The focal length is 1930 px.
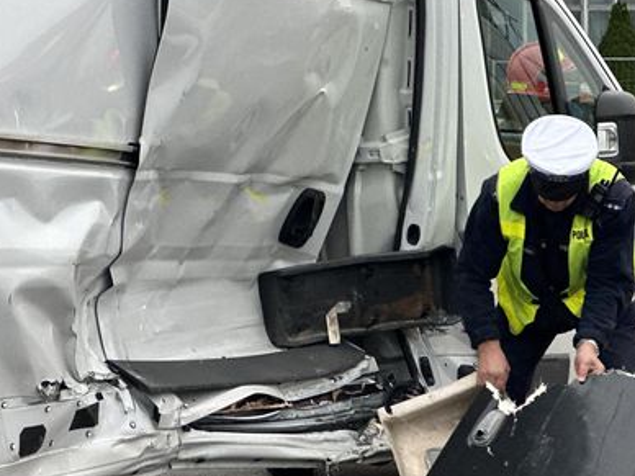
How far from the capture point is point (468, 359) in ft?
25.1

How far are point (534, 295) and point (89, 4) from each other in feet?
6.46

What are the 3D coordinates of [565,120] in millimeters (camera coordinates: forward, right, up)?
(6715, 859, 409)

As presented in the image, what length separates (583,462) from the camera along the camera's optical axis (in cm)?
644

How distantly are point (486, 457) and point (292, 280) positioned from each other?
3.39ft

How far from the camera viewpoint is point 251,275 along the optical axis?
7172 millimetres

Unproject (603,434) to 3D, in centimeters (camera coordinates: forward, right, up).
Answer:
(648, 95, -66)

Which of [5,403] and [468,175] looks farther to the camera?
[468,175]

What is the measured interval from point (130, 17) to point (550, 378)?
2.14 metres

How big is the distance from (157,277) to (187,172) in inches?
15.2

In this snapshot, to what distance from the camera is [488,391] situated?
6.84 metres

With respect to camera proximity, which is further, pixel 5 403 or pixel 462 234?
pixel 462 234

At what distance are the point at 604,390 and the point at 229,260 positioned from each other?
146 cm

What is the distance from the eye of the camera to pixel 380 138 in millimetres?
7587

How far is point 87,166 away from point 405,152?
5.26 ft

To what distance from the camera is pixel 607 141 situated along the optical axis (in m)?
8.08

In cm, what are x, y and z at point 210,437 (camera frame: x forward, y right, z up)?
(669, -37, -69)

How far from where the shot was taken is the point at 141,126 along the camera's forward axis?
6.58 m

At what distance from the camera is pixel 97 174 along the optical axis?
6452mm

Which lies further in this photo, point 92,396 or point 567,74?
point 567,74

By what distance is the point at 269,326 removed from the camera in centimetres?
717
